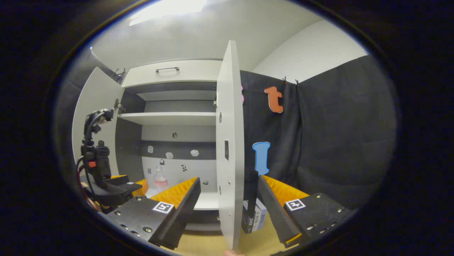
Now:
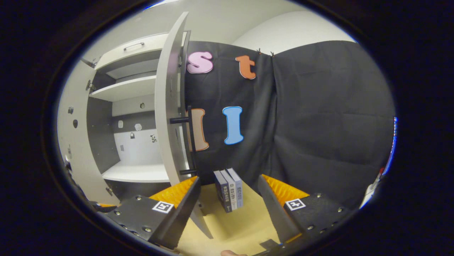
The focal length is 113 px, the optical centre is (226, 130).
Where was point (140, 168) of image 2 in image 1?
hidden
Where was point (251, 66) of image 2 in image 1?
[279, 98]
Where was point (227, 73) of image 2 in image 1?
[257, 107]
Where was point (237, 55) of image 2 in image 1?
[266, 86]
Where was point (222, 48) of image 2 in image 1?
[251, 78]
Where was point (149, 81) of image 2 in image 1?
[189, 117]
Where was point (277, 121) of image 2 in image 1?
[301, 153]
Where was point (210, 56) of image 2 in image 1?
[241, 88]
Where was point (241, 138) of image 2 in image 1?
[267, 170]
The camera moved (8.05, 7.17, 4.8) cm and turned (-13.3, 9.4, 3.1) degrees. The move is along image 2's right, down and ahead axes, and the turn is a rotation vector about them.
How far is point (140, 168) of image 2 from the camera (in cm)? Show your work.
In image 1: hidden, so can't triangulate
Depth by eye ≈ 47.0 cm
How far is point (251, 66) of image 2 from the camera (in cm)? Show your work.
In image 1: (279, 98)
Lens distortion: too large to triangulate
Depth by eye ≈ 77.8 cm
